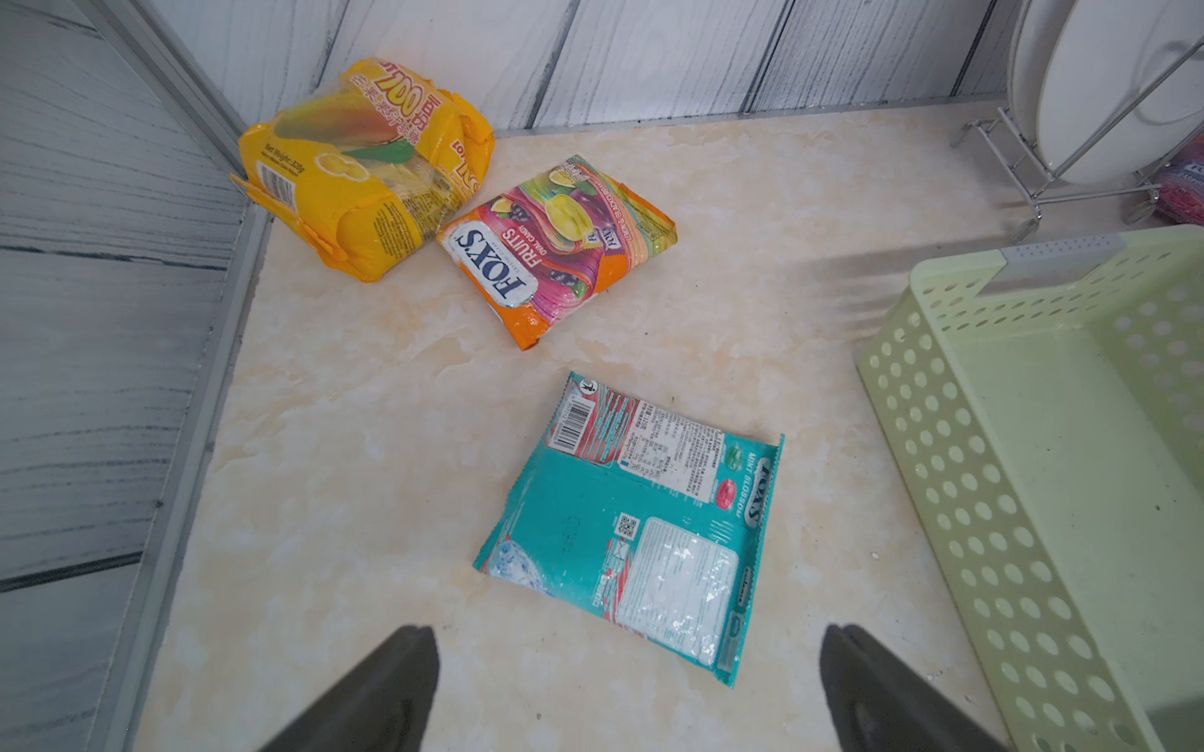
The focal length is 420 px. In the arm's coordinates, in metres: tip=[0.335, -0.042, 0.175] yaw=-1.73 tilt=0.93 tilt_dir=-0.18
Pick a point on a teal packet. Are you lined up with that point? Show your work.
Teal packet: pixel (629, 531)
Spot straight below the gripper: (610, 627)
Gap right in the image ≈ 0.011 m
Gap up in the image ≈ 0.048 m
Image right, in the arm's axes = (cos(yaw), sin(yaw)) = (cos(-1.73), sin(-1.73)) = (-0.159, -0.987)
Image up, in the arm's axes = (-sin(yaw), cos(yaw)) = (0.987, -0.159)
Move = gap right × image right + gap up × image up = 0.011 × (-0.159, -0.987) + 0.048 × (0.987, -0.159) = (0.046, -0.018) m
New position = tip + move = (0.335, -0.042) + (0.046, -0.018) = (0.381, -0.060) m
Distance to move = √(0.046² + (-0.018)²) = 0.049 m
Lined up (within 0.02 m)? 0.049 ≥ 0.02, so no
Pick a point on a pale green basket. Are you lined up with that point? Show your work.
Pale green basket: pixel (1038, 393)
Spot straight below the gripper: (610, 627)
Gap right in the image ≈ 0.293 m
Gap up in the image ≈ 0.133 m
Image right, in the arm's axes = (cos(yaw), sin(yaw)) = (cos(-1.73), sin(-1.73)) = (-0.159, -0.987)
Image up, in the arm's axes = (-sin(yaw), cos(yaw)) = (0.987, -0.159)
Move = gap right × image right + gap up × image up = 0.293 × (-0.159, -0.987) + 0.133 × (0.987, -0.159) = (0.085, -0.310) m
New position = tip + move = (0.335, -0.042) + (0.085, -0.310) = (0.420, -0.352) m
Distance to move = √(0.085² + (-0.310)²) = 0.321 m
Lined up (within 0.02 m)? 0.321 ≥ 0.02, so no
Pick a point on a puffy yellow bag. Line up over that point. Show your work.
Puffy yellow bag: pixel (365, 163)
Spot straight below the gripper: (610, 627)
Gap right in the image ≈ -0.186 m
Gap up in the image ≈ 0.296 m
Image right, in the arm's axes = (cos(yaw), sin(yaw)) = (cos(-1.73), sin(-1.73)) = (-0.159, -0.987)
Image up, in the arm's axes = (-sin(yaw), cos(yaw)) = (0.987, -0.159)
Move = gap right × image right + gap up × image up = -0.186 × (-0.159, -0.987) + 0.296 × (0.987, -0.159) = (0.322, 0.137) m
New position = tip + move = (0.335, -0.042) + (0.322, 0.137) = (0.657, 0.095) m
Distance to move = √(0.322² + 0.137²) = 0.350 m
Lined up already (within 0.02 m)? 0.350 ≥ 0.02, so no
